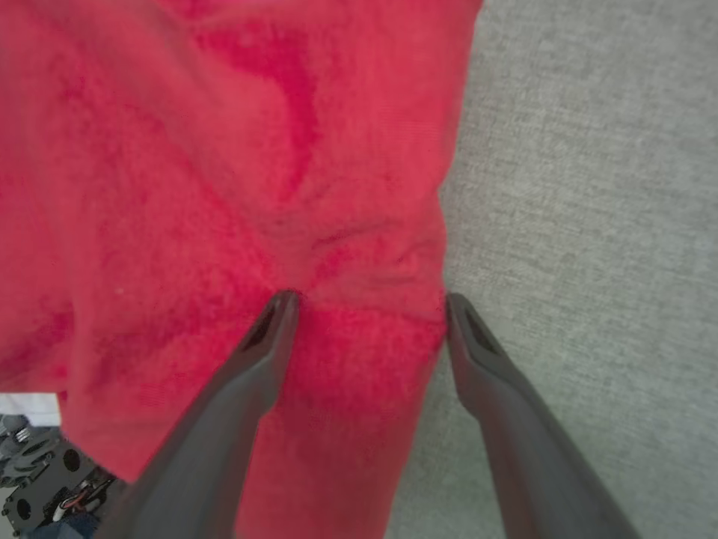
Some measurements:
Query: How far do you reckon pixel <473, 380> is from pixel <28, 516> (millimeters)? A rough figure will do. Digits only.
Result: 515
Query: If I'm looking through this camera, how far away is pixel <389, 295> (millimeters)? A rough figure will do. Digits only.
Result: 100
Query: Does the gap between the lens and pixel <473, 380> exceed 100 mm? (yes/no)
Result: No.
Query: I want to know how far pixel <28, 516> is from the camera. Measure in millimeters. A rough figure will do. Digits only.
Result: 358
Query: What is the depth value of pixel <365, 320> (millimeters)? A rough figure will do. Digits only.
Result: 103
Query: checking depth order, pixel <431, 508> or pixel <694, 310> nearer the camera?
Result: pixel <694, 310>
